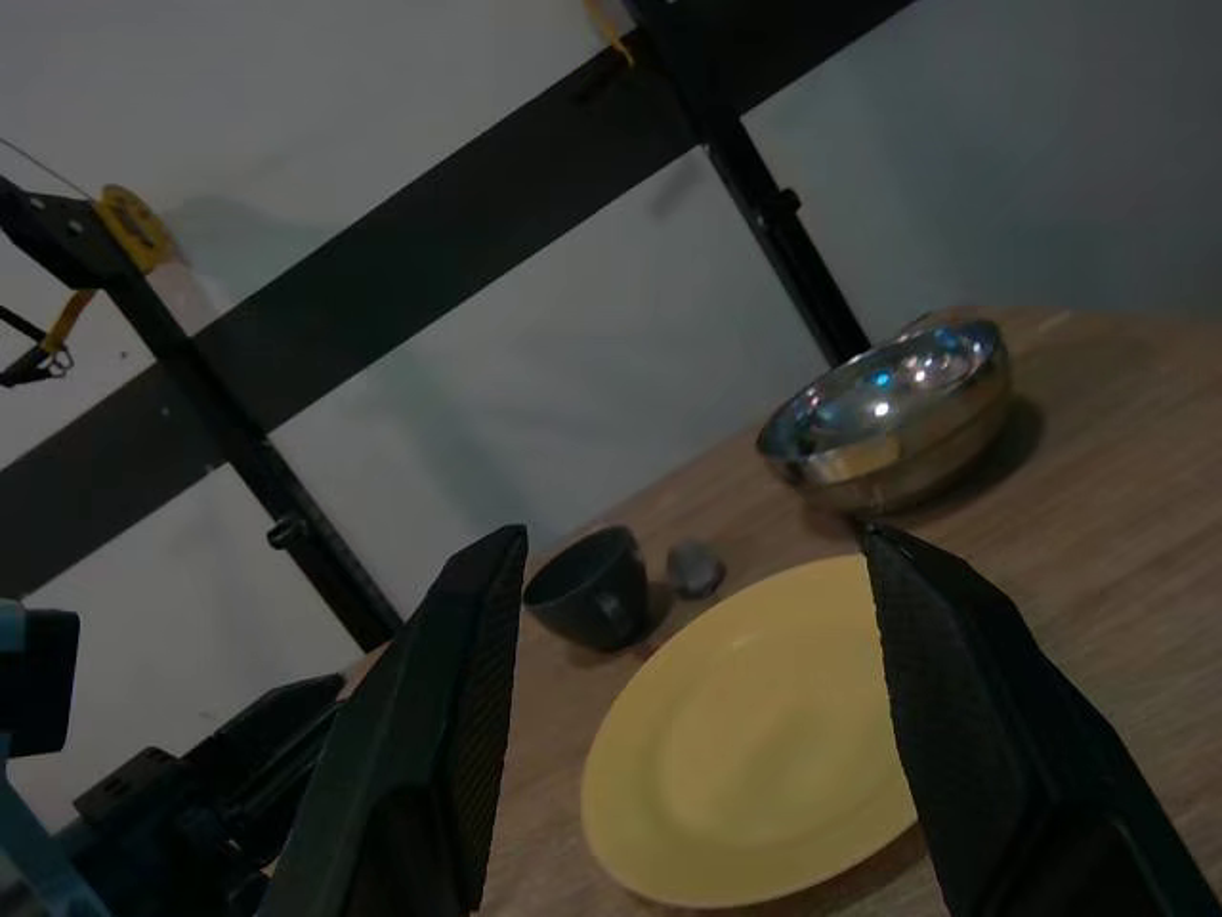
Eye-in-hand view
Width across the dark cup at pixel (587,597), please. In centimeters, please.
approx. 8.1 centimeters
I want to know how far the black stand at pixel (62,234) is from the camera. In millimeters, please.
approx. 984 millimeters
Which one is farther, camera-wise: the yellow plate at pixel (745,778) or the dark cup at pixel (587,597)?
the dark cup
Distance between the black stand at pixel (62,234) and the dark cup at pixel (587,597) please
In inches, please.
approx. 35.8 inches
